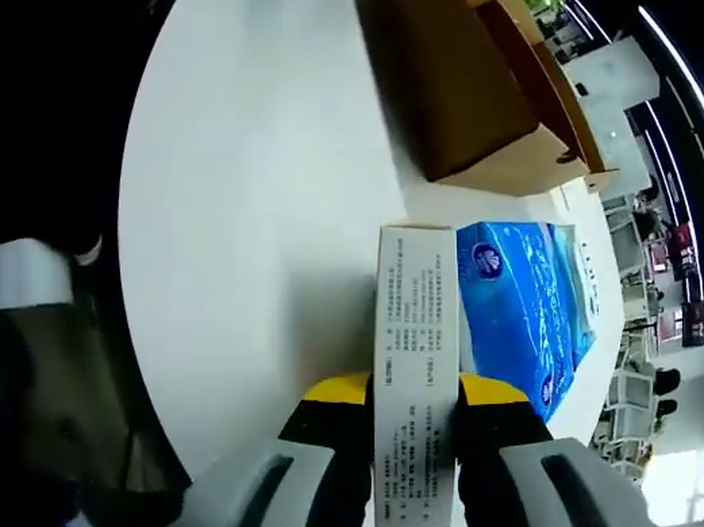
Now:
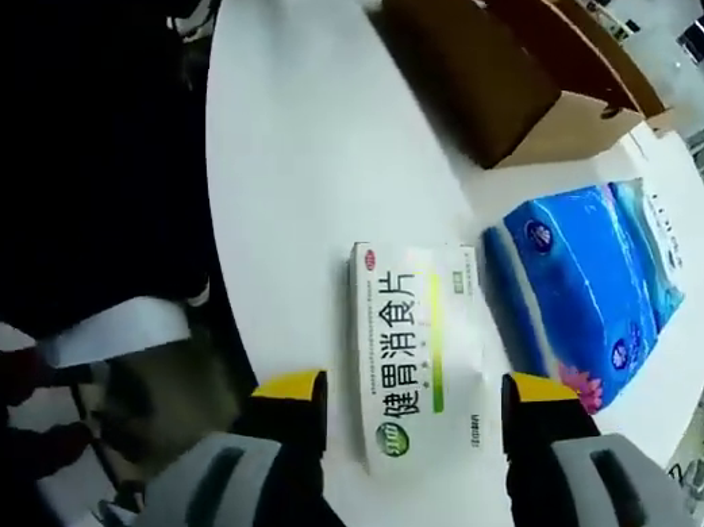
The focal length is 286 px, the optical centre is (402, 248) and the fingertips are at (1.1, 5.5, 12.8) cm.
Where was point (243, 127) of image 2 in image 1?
[193, 69]
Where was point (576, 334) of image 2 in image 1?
[510, 364]
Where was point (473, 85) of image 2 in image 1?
[443, 96]
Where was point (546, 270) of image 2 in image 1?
[488, 297]
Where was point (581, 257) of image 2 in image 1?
[523, 289]
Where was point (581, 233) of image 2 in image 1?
[523, 265]
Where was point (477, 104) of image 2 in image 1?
[440, 116]
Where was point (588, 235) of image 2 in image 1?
[529, 269]
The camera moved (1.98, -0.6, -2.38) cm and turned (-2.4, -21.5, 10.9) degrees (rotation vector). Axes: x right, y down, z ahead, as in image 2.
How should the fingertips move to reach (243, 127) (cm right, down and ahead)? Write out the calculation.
Same point in image 1: (193, 69)
Lens distortion: too large to triangulate
Depth by eye ≈ 17.2 cm
Right of the camera ≈ -11.6 cm
Down from the camera ≈ -8.9 cm
Offset = (right, down, depth) - fingertips = (-11.6, -8.9, 17.2) - (1.1, 5.5, 12.8) = (-12.7, -14.4, 4.4) cm
If I closed now, would that point be between the fingertips? no
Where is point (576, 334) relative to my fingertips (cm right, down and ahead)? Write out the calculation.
Same point in image 1: (510, 364)
Lens distortion: too large to triangulate
Depth by eye ≈ 13.3 cm
Right of the camera ≈ 9.7 cm
Down from the camera ≈ 4.8 cm
Offset = (right, down, depth) - fingertips = (9.7, 4.8, 13.3) - (1.1, 5.5, 12.8) = (8.6, -0.7, 0.5) cm
If I closed now, would that point be between the fingertips? no
